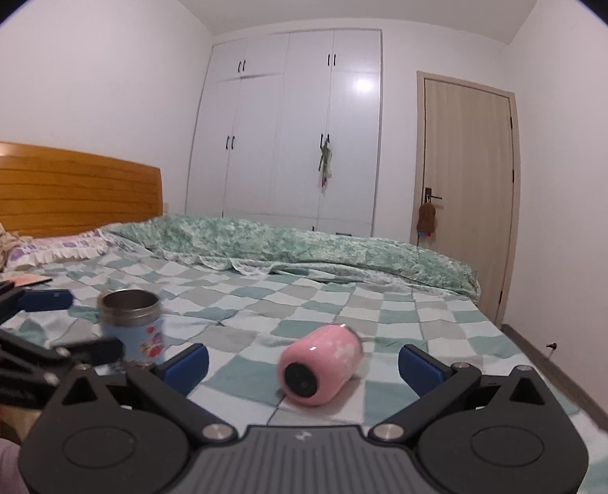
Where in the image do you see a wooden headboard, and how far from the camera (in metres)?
(69, 187), 1.266 metres

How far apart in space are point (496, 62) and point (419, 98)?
0.947m

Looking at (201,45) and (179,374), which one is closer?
(179,374)

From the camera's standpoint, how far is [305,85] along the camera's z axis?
7.429 feet

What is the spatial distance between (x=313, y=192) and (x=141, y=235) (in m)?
1.372

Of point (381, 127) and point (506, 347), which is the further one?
point (381, 127)

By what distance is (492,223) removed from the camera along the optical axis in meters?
1.965

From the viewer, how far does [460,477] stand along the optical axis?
0.115ft

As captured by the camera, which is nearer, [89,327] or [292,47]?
[89,327]

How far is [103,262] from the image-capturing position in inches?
37.35

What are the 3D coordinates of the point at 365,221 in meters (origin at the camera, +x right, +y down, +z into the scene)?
(0.475, -0.202, 2.217)

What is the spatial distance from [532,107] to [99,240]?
3023 mm

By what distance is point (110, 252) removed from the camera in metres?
1.094

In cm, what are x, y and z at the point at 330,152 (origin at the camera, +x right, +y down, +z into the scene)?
(20.9, -76.1, 225.1)

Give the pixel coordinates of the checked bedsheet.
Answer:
[312, 300]

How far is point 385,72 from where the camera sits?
2093mm

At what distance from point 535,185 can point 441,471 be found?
7.943ft

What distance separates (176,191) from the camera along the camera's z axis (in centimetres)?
244.3

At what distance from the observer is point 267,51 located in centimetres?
232.5

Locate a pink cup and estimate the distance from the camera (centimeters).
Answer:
[322,366], 29.7 centimeters

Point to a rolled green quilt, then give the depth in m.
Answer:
[304,246], 1.157 m
